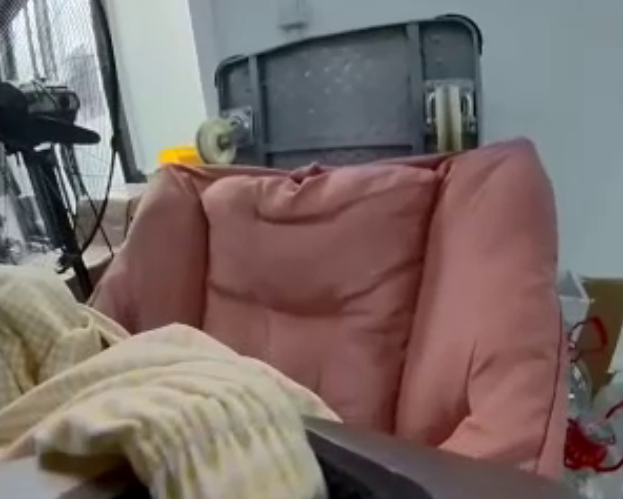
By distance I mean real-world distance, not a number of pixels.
(1) Please estimate how far the spot at pixel (146, 163) lies from the spot at pixel (472, 32).
Solution: 181.0 centimeters.
(2) Camera distance of the spot at pixel (335, 318)?
Solution: 46.4 centimeters.
(3) Is distance camera to the spot at pixel (472, 32) smaller than 100 centimeters?
Solution: Yes.
